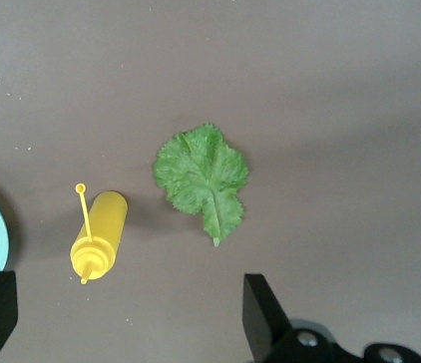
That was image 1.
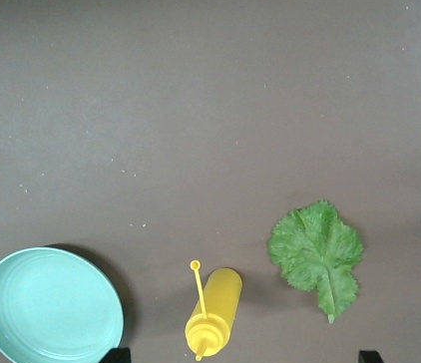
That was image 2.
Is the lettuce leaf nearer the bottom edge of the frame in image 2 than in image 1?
Yes.
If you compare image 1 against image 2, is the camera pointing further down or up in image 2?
Up.
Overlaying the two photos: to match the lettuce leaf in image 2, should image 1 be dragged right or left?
Right.
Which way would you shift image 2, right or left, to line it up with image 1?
Left.
